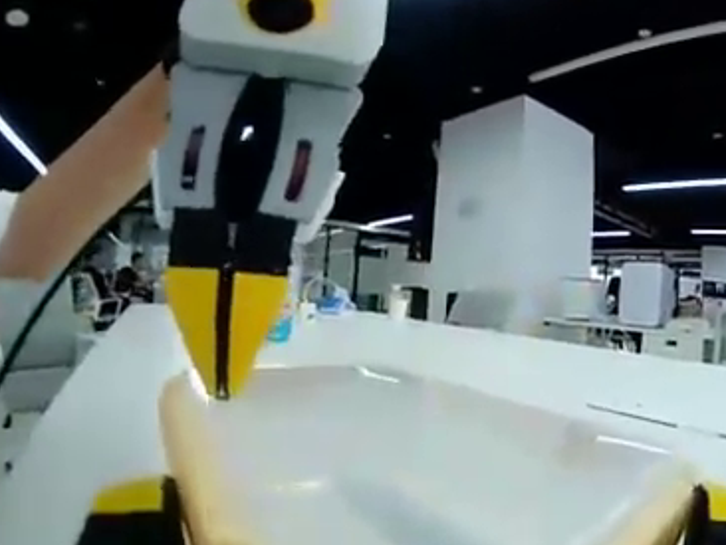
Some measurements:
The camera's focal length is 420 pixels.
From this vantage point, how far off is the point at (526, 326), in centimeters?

roughly 292 cm

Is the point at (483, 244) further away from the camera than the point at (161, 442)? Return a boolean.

true

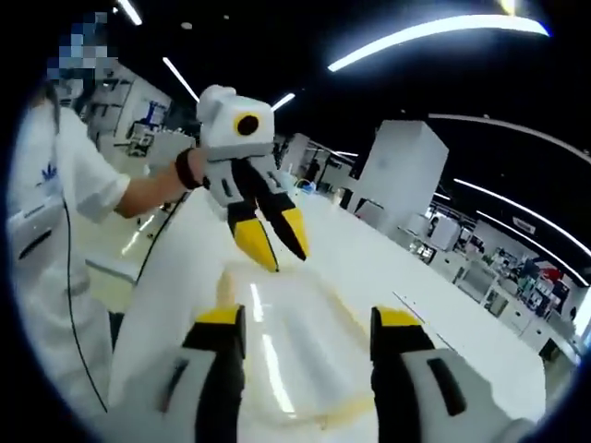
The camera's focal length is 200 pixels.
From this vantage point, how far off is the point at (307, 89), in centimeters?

roughly 347 cm

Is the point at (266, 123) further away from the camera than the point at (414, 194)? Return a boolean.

false

